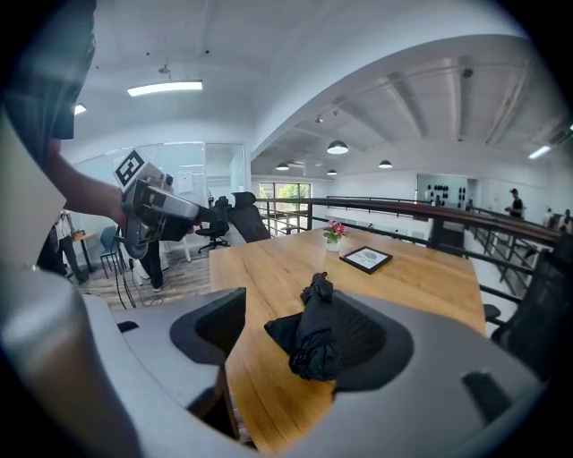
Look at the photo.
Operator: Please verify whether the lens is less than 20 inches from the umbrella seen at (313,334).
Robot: yes
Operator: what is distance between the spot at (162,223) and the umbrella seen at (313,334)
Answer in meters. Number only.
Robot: 0.327
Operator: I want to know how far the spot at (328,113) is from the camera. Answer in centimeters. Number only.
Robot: 317.1
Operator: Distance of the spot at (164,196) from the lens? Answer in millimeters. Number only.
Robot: 148
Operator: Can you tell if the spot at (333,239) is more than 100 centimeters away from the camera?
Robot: no
